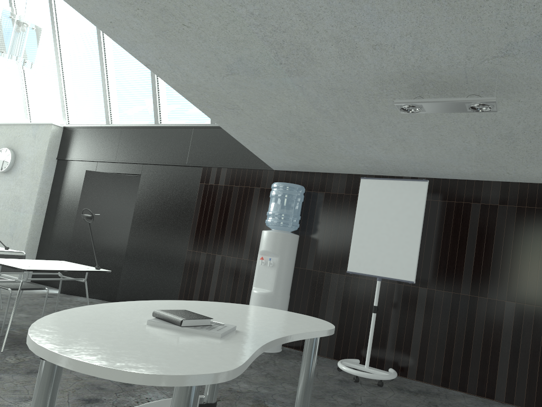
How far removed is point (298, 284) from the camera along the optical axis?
5254 mm

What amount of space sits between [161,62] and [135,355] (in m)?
2.73

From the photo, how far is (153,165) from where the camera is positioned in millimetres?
6603

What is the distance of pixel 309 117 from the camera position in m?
3.97

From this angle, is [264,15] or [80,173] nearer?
[264,15]

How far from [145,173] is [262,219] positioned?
6.81ft

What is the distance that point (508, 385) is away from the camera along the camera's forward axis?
419 centimetres

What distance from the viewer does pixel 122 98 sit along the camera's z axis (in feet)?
22.9

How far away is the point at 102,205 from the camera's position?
22.2 ft

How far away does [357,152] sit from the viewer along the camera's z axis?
14.8 feet

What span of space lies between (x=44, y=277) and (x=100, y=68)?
3313 mm

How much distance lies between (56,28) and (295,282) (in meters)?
5.56

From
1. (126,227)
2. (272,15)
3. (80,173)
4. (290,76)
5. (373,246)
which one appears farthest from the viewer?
(80,173)

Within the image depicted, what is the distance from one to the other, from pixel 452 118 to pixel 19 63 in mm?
3407

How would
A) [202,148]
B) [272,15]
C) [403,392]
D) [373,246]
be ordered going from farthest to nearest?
[202,148] > [373,246] > [403,392] > [272,15]

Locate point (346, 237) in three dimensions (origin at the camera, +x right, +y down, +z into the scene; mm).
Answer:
(820, 369, 5069)

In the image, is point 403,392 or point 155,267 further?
point 155,267

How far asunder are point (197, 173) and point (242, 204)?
2.82ft

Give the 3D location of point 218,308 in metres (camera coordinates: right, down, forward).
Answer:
(-0.27, 0.55, 2.44)

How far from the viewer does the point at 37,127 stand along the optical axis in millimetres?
7653

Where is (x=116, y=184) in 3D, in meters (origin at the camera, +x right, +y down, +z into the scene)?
(-2.24, -0.28, 6.79)

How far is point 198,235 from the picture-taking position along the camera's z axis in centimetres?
600

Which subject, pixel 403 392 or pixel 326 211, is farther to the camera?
pixel 326 211
